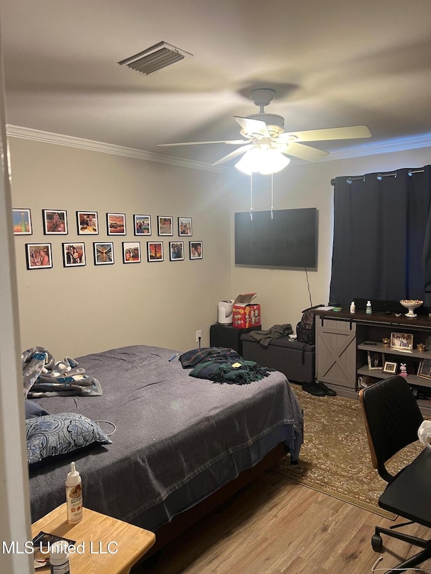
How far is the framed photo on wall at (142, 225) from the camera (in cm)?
487.9
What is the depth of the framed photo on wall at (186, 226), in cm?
538.7
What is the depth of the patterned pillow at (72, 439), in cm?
197.3
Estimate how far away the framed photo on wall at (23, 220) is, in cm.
385.0
